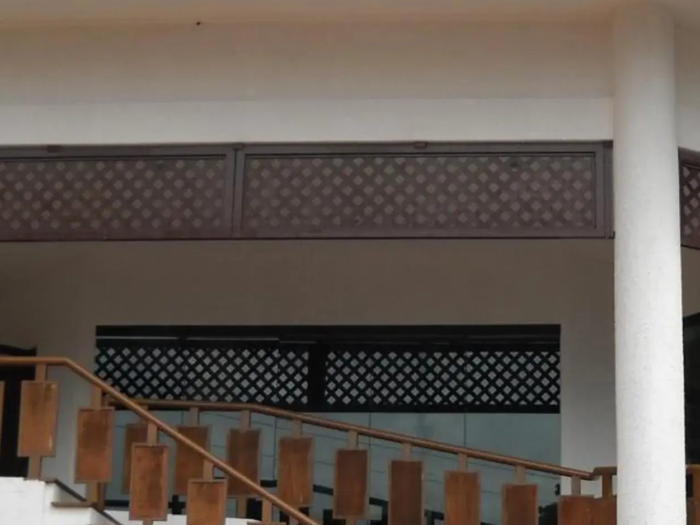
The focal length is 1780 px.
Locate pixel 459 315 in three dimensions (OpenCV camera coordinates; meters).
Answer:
(0.91, 0.44, 14.71)

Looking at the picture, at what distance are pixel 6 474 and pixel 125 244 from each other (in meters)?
2.97

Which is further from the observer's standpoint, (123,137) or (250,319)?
(250,319)

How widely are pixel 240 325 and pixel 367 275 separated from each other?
45.0 inches

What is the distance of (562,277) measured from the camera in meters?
14.7

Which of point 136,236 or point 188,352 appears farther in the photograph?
point 188,352

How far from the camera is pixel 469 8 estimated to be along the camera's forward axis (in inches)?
465

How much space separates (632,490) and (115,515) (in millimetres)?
3295

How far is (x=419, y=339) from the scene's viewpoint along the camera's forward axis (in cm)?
1481

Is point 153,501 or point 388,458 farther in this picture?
point 388,458

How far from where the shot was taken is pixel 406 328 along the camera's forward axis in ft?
48.6

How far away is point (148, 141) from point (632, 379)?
3578mm

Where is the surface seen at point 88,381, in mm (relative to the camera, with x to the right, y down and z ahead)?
(-1793, 826, 12462)

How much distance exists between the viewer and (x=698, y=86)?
1168cm

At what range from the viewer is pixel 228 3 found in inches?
468

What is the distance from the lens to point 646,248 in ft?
35.8

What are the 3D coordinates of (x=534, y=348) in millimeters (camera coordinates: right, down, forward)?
(1520, 712, 14612)

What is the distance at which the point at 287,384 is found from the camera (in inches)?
587

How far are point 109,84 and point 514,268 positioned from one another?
13.5ft

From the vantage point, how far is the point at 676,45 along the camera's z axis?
11.7 m

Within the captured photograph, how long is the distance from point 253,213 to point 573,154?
83.1 inches
